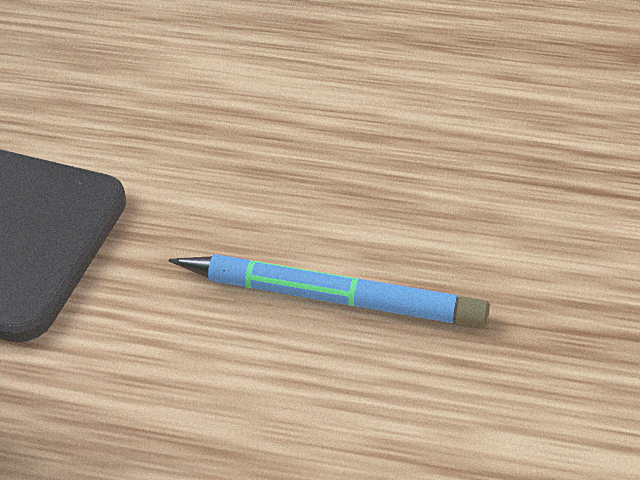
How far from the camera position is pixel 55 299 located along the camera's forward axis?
1.232ft

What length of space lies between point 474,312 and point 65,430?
13.2cm

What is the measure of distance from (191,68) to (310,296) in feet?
0.433

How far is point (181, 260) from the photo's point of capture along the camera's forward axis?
0.387 metres

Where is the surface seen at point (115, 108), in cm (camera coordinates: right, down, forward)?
(-8.0, -5.1, 44.8)

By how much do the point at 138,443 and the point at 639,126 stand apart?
0.221 meters

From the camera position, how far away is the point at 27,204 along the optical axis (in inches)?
15.88

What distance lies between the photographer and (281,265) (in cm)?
38.1

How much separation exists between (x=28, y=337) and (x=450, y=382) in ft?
0.445

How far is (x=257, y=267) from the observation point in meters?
0.379

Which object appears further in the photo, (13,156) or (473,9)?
(473,9)

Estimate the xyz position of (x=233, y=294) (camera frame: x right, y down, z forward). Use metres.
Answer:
(-0.029, 0.018, 0.384)

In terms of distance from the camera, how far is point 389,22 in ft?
1.571

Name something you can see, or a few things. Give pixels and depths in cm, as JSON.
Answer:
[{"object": "pen", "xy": [340, 289], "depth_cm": 37.3}]

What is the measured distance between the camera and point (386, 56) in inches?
18.28

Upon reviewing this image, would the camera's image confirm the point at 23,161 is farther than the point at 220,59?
No

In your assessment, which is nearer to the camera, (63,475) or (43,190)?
(63,475)

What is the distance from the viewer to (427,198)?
0.411m
